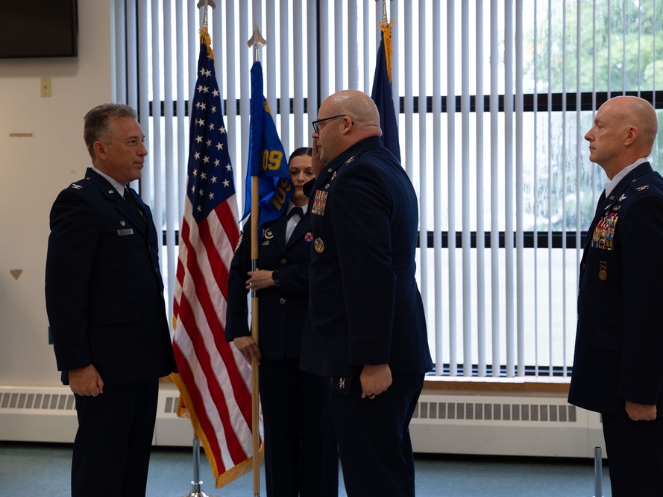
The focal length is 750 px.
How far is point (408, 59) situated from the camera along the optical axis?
4.19 m

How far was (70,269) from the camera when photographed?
246 cm

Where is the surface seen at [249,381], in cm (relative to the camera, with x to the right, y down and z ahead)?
(-37, 60, 342)

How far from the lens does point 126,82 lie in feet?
14.7

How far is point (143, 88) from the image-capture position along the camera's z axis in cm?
442

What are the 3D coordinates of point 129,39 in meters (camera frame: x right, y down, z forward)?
(-1.19, -1.24, 4.44)

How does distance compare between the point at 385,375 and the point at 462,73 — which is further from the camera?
the point at 462,73

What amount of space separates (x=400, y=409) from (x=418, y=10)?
2.70m

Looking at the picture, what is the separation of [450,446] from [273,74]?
2.32 metres

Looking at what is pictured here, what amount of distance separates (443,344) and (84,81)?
2.60 meters

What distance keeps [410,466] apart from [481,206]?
2100mm

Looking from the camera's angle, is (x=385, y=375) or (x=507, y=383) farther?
(x=507, y=383)

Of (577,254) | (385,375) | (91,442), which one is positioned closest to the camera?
(385,375)

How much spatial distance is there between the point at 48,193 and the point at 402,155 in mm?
2102

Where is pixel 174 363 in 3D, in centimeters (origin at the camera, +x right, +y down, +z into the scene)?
(-59, 43, 283)

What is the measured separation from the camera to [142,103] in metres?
4.42

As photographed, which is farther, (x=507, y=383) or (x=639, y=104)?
(x=507, y=383)

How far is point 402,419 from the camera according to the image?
2232 millimetres

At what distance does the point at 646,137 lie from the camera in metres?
2.31

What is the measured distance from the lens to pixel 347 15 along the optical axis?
4285 millimetres

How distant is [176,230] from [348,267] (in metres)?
2.61

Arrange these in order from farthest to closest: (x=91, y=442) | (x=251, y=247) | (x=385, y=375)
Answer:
(x=251, y=247) → (x=91, y=442) → (x=385, y=375)

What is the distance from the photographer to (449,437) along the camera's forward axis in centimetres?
411
